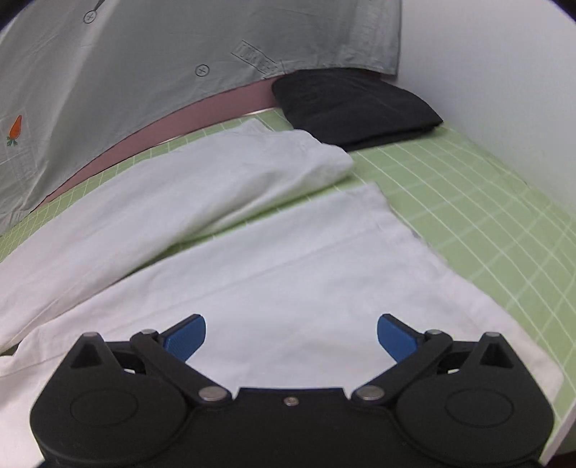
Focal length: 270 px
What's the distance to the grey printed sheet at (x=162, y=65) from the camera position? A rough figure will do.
Roughly 39 centimeters from the viewpoint.

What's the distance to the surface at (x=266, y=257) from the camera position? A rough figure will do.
Roughly 24 centimeters from the viewpoint.

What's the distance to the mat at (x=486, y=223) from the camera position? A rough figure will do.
Roughly 26 centimeters from the viewpoint.

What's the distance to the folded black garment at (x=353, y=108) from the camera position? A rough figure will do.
Roughly 40 centimeters from the viewpoint.

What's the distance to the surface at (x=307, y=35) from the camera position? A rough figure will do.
Roughly 46 centimeters from the viewpoint.

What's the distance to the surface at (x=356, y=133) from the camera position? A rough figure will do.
Roughly 37 centimeters from the viewpoint.

